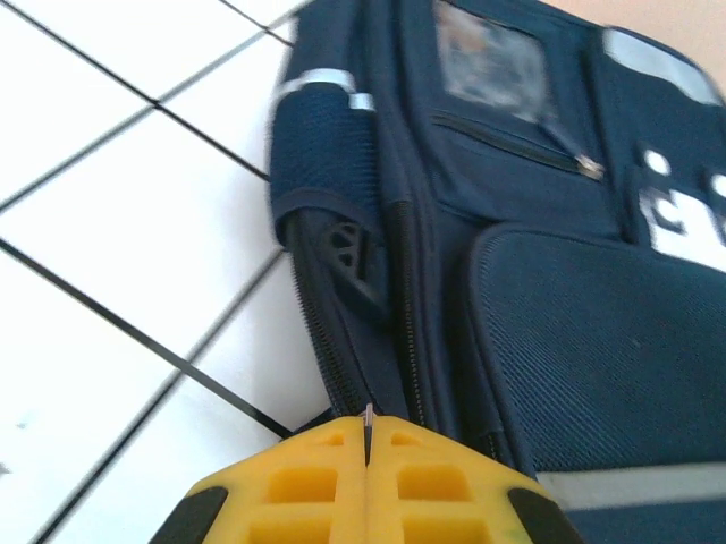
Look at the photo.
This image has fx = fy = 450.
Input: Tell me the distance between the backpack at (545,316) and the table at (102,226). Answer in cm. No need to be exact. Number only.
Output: 18
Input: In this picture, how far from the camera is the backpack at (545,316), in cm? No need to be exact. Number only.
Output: 16
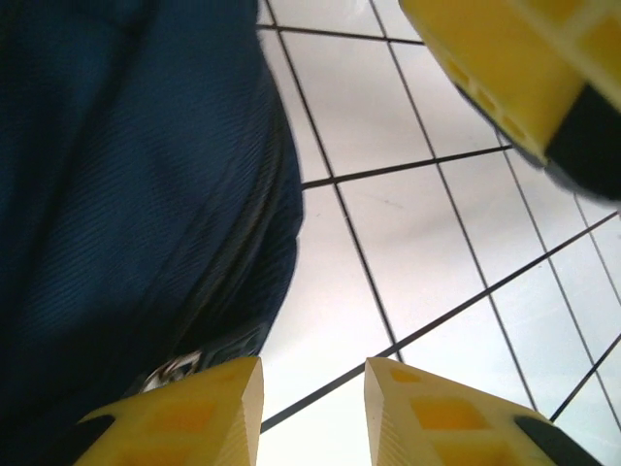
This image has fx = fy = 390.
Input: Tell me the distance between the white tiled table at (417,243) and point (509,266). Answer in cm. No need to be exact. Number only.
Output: 10
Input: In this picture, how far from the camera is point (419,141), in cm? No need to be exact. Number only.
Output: 27
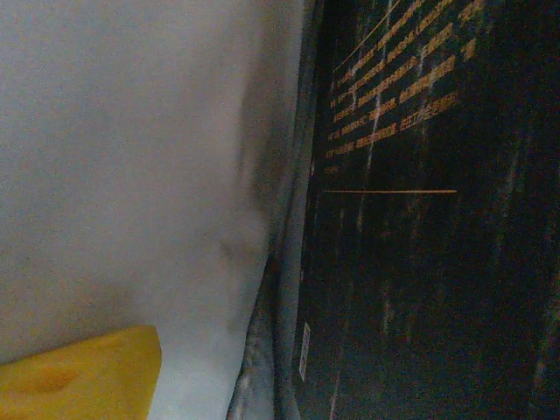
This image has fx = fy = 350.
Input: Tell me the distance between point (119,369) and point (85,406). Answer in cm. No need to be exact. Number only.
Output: 1
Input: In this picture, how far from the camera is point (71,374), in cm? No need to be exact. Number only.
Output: 7
